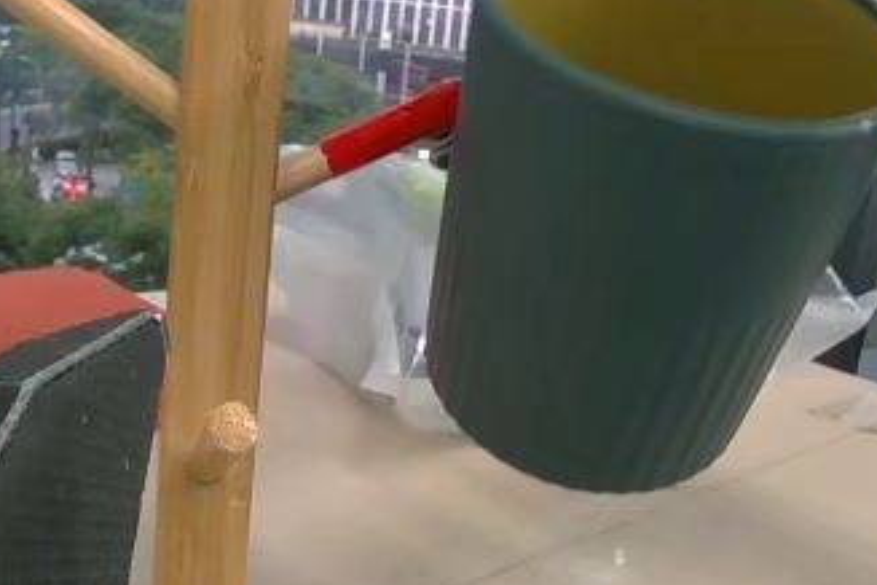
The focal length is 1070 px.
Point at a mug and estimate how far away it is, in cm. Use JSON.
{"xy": [698, 224], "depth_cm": 17.8}
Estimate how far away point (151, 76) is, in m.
0.207
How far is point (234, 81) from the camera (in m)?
0.209
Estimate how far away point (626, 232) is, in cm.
18.1
